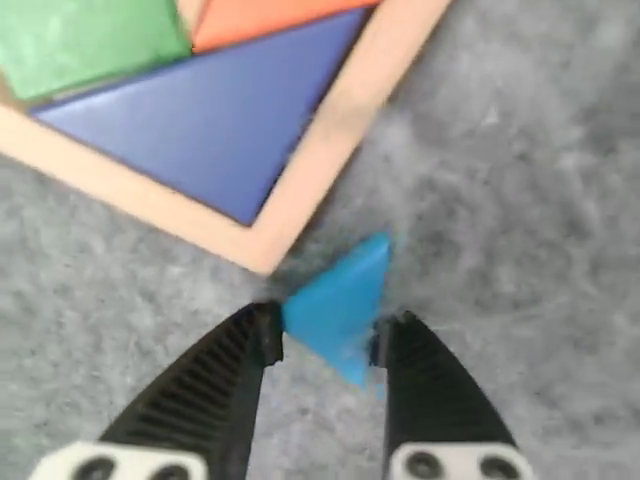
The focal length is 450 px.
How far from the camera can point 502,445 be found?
3.09 inches

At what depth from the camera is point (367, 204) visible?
0.11 m

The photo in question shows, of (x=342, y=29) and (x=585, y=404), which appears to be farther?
(x=585, y=404)

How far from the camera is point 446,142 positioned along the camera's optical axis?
0.10m

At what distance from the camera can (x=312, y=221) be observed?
11.1 cm

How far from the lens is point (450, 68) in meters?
0.09

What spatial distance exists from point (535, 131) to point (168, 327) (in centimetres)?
10.7

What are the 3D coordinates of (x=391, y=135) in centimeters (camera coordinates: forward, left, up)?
(10.0, -1.4, 2.3)

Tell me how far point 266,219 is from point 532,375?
0.295 feet

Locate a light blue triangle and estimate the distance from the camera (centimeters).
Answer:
[335,311], 11.4 centimeters

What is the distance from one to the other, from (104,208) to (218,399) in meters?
0.06

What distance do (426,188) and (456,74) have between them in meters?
0.03

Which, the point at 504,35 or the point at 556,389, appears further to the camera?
the point at 556,389

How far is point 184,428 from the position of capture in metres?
0.08

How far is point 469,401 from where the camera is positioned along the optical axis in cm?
8.9

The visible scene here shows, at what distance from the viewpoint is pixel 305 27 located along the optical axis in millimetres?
81

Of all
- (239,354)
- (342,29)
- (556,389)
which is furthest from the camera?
(556,389)

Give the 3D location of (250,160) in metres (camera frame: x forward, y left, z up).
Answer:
(0.093, 0.016, 0.017)
